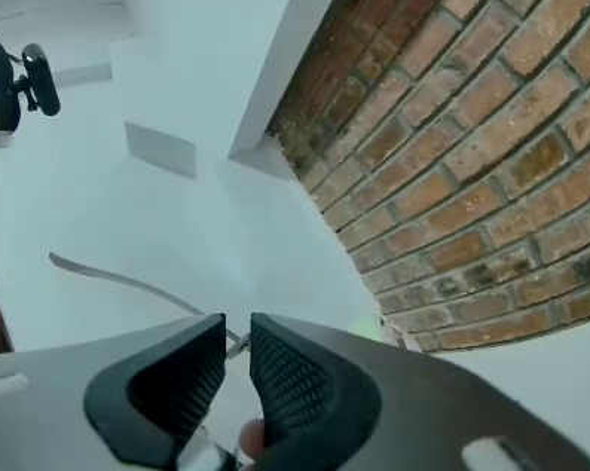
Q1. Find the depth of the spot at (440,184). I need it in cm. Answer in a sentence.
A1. Relative to the camera, the spot at (440,184) sits at a depth of 36.0 centimeters.

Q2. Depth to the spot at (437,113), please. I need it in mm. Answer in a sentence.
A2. In camera coordinates, the spot at (437,113) has a depth of 315 millimeters.

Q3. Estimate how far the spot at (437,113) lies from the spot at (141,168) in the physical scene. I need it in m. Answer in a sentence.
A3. As the crow flies, the spot at (141,168) to the spot at (437,113) is 0.760 meters.

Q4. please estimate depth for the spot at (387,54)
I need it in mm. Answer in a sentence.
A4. The distance from the camera to the spot at (387,54) is 318 millimeters.

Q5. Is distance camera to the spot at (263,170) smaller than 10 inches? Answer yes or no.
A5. No.

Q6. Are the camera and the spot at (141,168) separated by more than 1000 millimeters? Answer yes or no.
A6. No.

